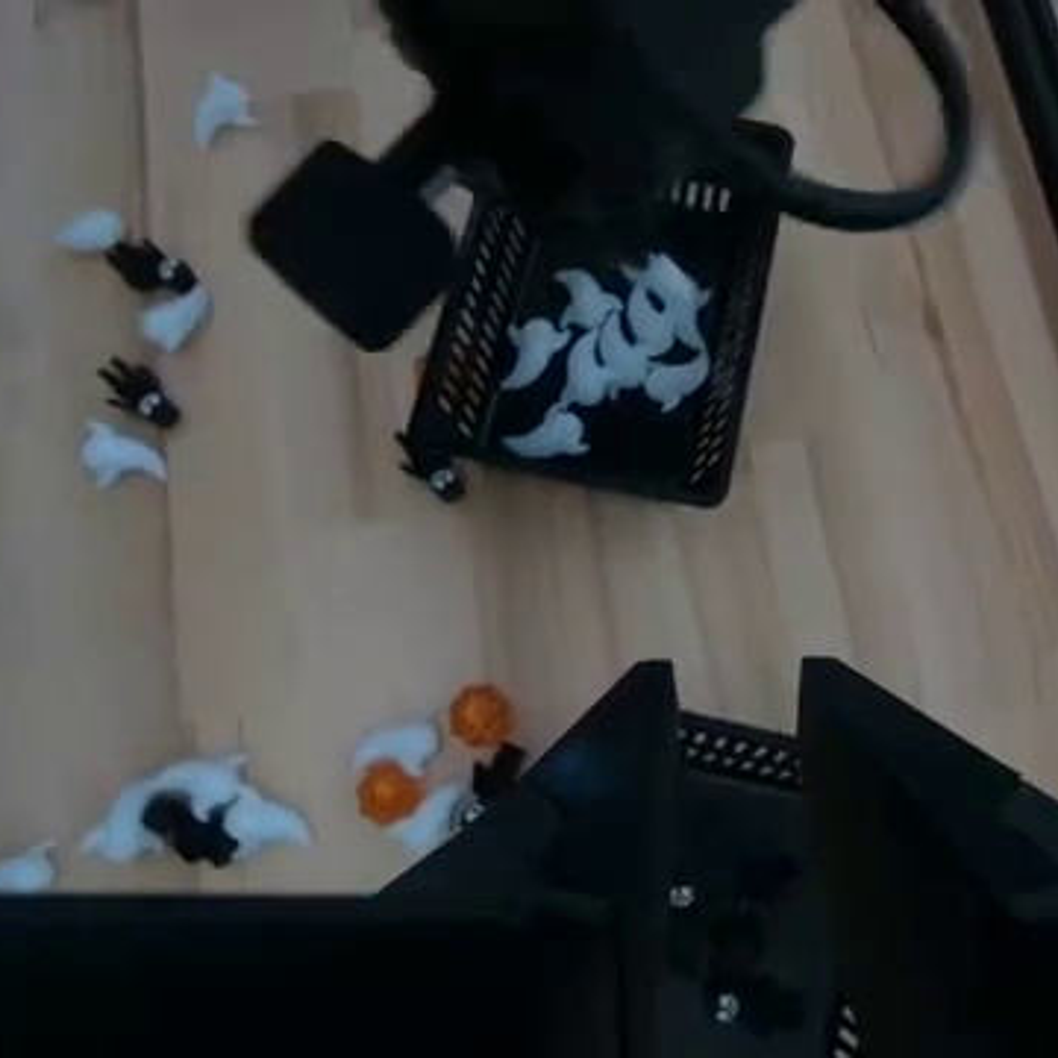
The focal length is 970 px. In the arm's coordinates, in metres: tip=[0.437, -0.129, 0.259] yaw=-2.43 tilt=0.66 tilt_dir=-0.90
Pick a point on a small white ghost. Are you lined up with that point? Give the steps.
Small white ghost: at (119, 456)
Going straight down, the gripper lands at: (644, 790)
Offset right in the picture ~ -0.206 m
Offset up in the picture ~ 0.124 m
Picture right, in the arm's axes = (cos(yaw), sin(yaw)) = (cos(-2.43), sin(-2.43)) = (-0.757, -0.653)
Picture up, in the arm's axes = (-sin(yaw), cos(yaw)) = (0.653, -0.757)
Move = offset right * picture right + offset up * picture up = -0.206 * (-0.757, -0.653) + 0.124 * (0.653, -0.757) = (0.237, 0.041) m
New position = tip + move = (0.437, -0.129) + (0.237, 0.041) = (0.674, -0.088) m
Length of the move = sqrt(0.237**2 + 0.041**2) = 0.241 m
Lined up (within 0.02 m)? 0.241 >= 0.02, so no
